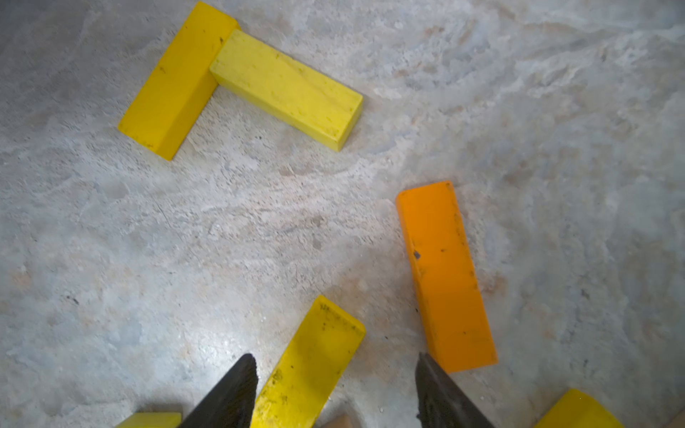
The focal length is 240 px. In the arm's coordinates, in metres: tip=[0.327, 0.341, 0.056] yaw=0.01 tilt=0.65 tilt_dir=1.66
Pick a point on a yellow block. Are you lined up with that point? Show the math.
Yellow block: at (308, 371)
Going straight down, the gripper lands at: (336, 344)
Offset right in the picture ≈ -0.014 m
Offset up in the picture ≈ -0.012 m
Picture right, in the arm's axes = (cos(yaw), sin(yaw)) = (cos(0.01), sin(0.01)) = (1.000, 0.010)
Picture up, in the arm's axes = (-sin(yaw), cos(yaw)) = (-0.010, 1.000)
Move = offset right × picture right + offset up × picture up = -0.014 × (1.000, 0.010) + (-0.012) × (-0.010, 1.000) = (-0.014, -0.012) m
Goal = tip + move = (0.327, 0.341) + (-0.014, -0.012) = (0.313, 0.329) m
Length of the move = √((-0.014)² + (-0.012)²) = 0.018 m
Lined up (within 0.02 m)? 0.018 < 0.02, so yes
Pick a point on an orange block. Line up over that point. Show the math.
Orange block: at (444, 278)
Going straight down, the gripper lands at: (336, 344)
Offset right in the picture ≈ 0.054 m
Offset up in the picture ≈ 0.031 m
Picture right, in the arm's axes = (cos(yaw), sin(yaw)) = (cos(0.01), sin(0.01)) = (1.000, 0.010)
Picture up, in the arm's axes = (-sin(yaw), cos(yaw)) = (-0.010, 1.000)
Move = offset right × picture right + offset up × picture up = 0.054 × (1.000, 0.010) + 0.031 × (-0.010, 1.000) = (0.054, 0.032) m
Goal = tip + move = (0.327, 0.341) + (0.054, 0.032) = (0.381, 0.373) m
Length of the move = √(0.054² + 0.032²) = 0.063 m
Already lined up (within 0.02 m)? 0.063 ≥ 0.02, so no
